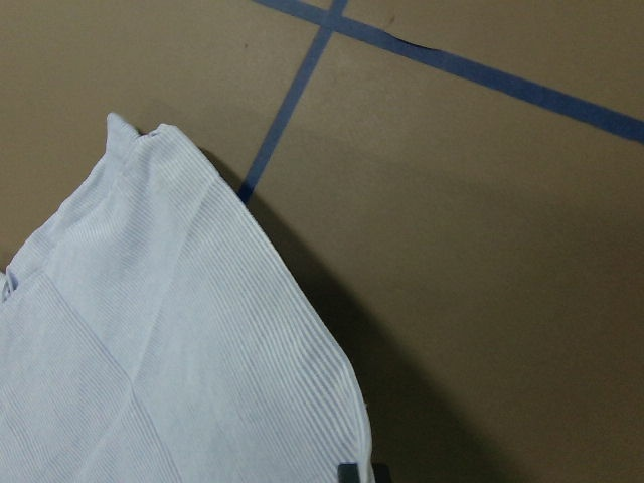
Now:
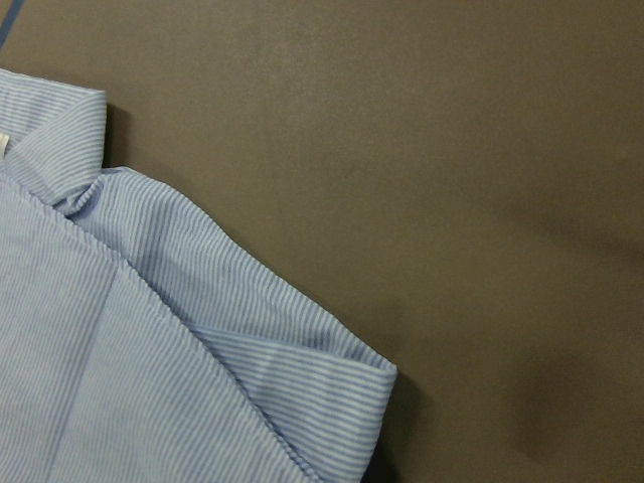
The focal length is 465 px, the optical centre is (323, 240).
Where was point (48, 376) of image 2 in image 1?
out of view
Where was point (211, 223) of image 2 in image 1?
out of view
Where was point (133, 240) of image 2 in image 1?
out of view
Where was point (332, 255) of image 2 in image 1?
out of view
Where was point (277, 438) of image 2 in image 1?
out of view
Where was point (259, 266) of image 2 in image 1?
out of view
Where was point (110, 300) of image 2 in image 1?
out of view
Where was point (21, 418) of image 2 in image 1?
out of view
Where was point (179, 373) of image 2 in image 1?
out of view
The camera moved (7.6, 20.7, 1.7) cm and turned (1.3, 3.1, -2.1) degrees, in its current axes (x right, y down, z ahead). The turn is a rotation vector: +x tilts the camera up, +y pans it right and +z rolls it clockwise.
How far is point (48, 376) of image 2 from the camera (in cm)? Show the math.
Match in image 1: out of view, so can't triangulate
Depth by eye ≈ 22.0 cm
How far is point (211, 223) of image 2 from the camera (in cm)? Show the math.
Match in image 1: out of view, so can't triangulate
Depth by eye ≈ 20.9 cm
